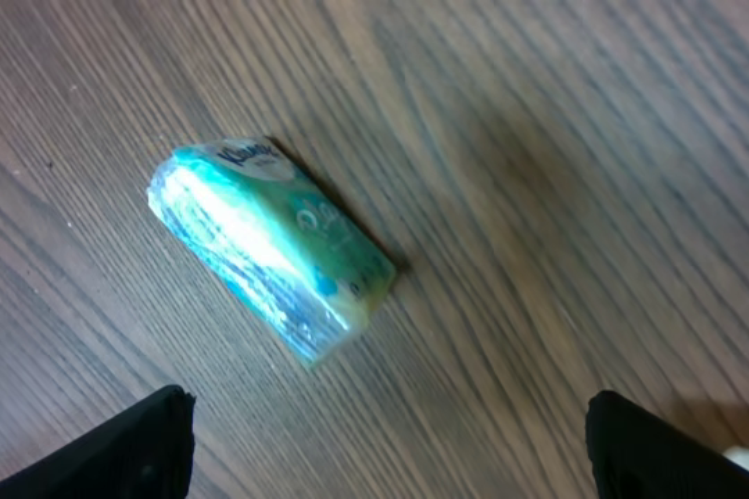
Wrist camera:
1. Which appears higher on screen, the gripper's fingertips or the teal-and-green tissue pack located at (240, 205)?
the teal-and-green tissue pack located at (240, 205)
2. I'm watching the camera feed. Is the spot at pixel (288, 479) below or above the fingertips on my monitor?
below
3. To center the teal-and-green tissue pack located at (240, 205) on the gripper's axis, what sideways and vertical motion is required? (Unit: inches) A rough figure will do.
left by 2 in, up by 1 in
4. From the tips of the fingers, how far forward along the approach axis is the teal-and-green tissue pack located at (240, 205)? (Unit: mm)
around 55 mm
